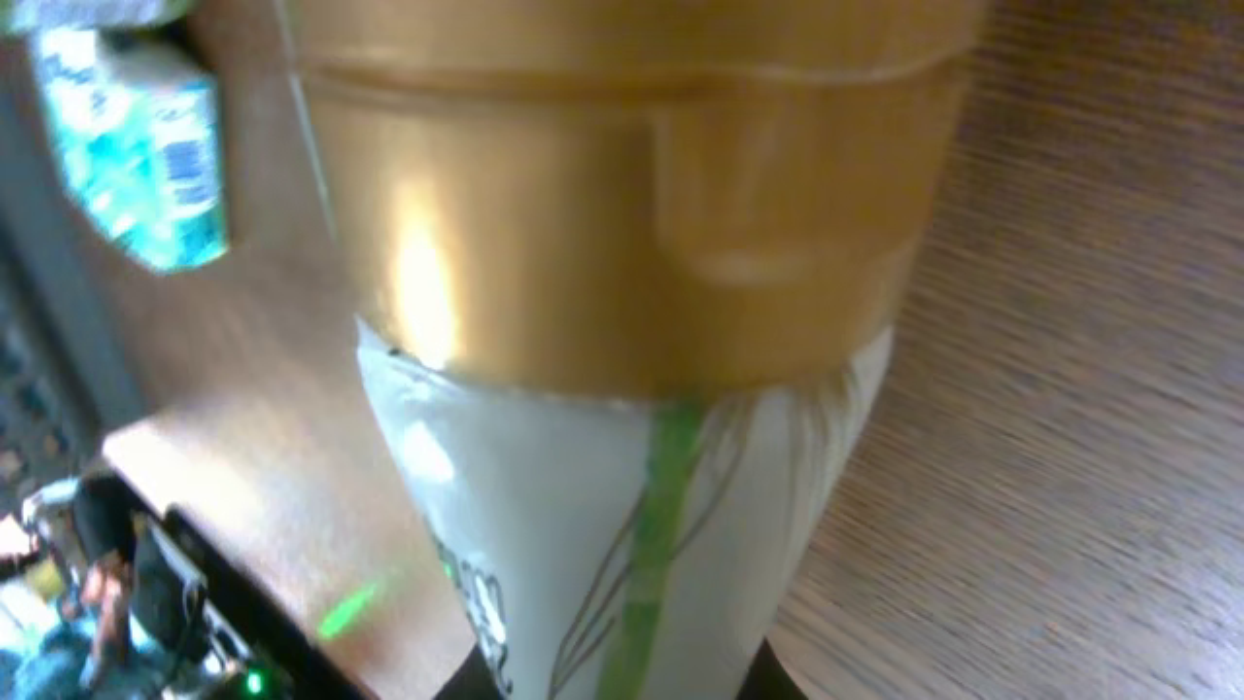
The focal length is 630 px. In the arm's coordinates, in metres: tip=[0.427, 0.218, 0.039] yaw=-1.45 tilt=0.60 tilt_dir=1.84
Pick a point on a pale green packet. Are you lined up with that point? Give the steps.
Pale green packet: pixel (127, 96)
Spot straight below the gripper: (749, 424)
Gap right in the picture: about -0.190 m
Gap up in the picture: about 0.051 m
Picture right, in the arm's axes = (cos(yaw), sin(yaw)) = (cos(-1.45), sin(-1.45)) = (0.121, -0.993)
Picture up, in the arm's axes = (-sin(yaw), cos(yaw)) = (0.993, 0.121)
Move = gap right * picture right + gap up * picture up = -0.190 * (0.121, -0.993) + 0.051 * (0.993, 0.121) = (0.028, 0.195) m
Goal = tip + move = (0.427, 0.218) + (0.028, 0.195) = (0.455, 0.413) m
Length of the move = sqrt(0.028^2 + 0.195^2) = 0.197 m
Lined up (within 0.02 m)? 0.197 >= 0.02, so no
